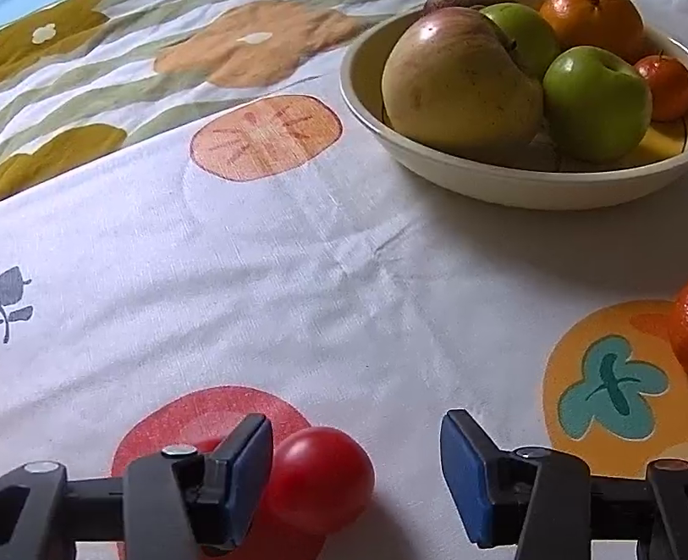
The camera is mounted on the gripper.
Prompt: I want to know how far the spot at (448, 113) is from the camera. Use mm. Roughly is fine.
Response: The spot at (448, 113) lies at roughly 241 mm from the camera.

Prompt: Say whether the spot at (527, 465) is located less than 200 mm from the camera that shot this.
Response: Yes

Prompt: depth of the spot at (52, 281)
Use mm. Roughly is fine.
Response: In camera coordinates, the spot at (52, 281) has a depth of 277 mm.

